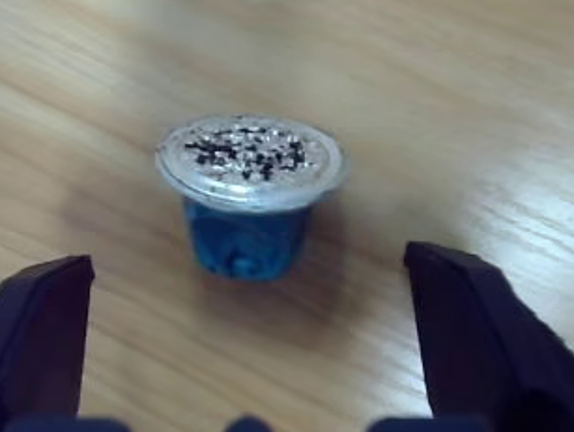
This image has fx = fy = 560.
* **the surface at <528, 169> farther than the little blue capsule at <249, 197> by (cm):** 2
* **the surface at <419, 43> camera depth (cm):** 11
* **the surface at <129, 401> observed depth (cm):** 14
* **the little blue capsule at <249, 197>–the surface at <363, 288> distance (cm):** 4
